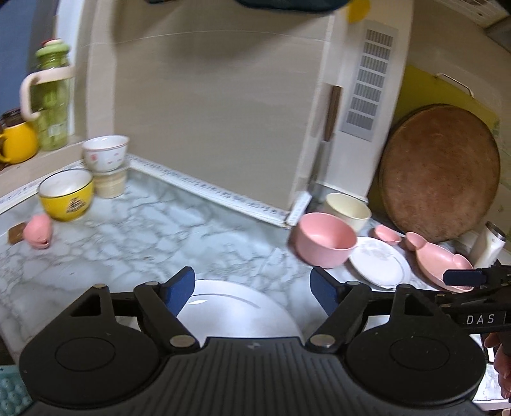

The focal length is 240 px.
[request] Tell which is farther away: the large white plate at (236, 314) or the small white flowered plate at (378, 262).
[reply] The small white flowered plate.
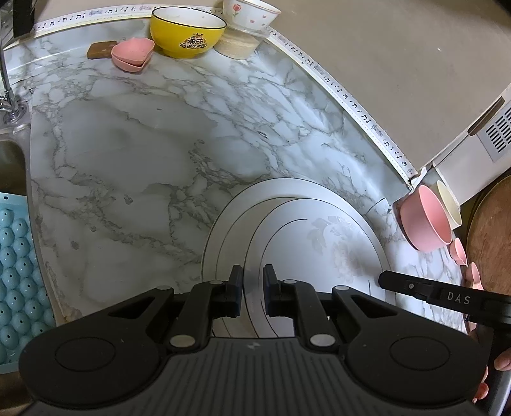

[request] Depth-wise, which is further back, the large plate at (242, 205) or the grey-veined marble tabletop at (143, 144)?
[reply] The grey-veined marble tabletop.
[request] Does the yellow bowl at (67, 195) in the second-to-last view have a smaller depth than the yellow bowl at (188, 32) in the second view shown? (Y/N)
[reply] N.
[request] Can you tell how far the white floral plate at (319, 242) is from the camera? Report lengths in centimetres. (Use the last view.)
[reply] 20.9 cm.
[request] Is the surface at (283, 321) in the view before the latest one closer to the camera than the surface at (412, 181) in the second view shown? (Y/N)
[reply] Y.
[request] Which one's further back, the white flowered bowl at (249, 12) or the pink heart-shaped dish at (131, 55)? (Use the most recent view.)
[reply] The white flowered bowl.
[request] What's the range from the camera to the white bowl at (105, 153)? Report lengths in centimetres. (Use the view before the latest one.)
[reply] 41.1 cm.
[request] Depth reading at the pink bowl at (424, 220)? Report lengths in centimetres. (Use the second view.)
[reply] 29.3 cm.
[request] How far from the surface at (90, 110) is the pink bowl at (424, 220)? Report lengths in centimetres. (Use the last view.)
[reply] 47.9 cm.
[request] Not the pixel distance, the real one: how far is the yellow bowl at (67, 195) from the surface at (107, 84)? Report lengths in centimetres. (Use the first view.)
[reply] 29.8 cm.
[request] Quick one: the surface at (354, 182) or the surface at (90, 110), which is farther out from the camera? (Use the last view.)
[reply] The surface at (354, 182).
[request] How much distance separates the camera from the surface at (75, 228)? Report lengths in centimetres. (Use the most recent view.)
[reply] 15.9 cm.
